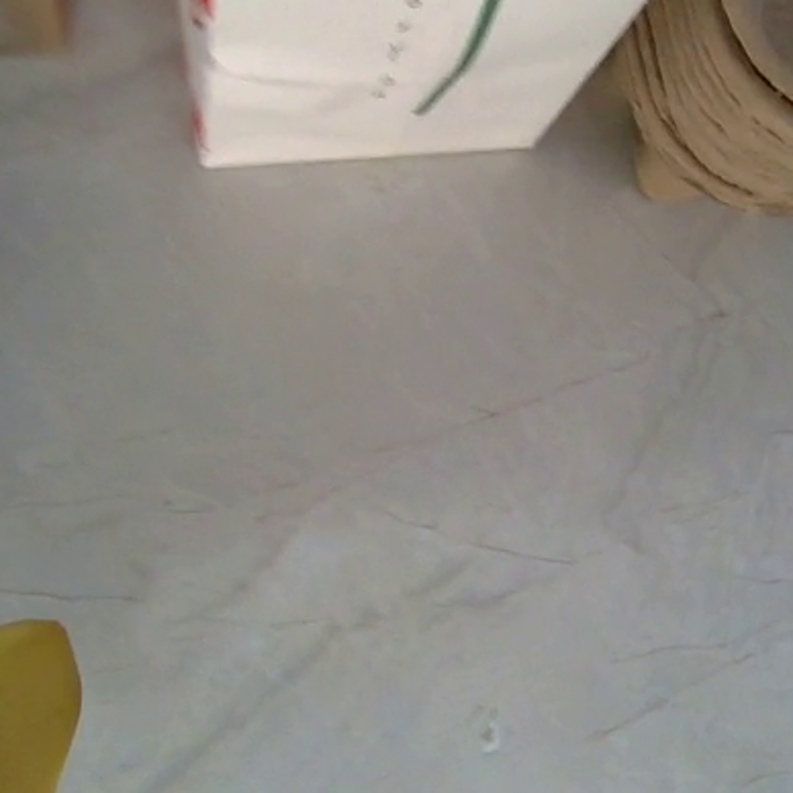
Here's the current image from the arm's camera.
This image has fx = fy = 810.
EE-frame delta to the white paper bag at (377, 9): Left 0.5 inches, up 2.5 inches, forward 5.1 inches
